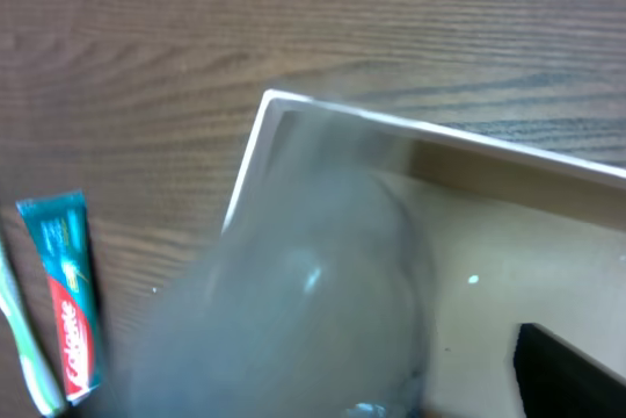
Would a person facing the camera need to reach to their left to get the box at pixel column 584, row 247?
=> yes
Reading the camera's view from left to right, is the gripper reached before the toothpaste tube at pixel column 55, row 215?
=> no
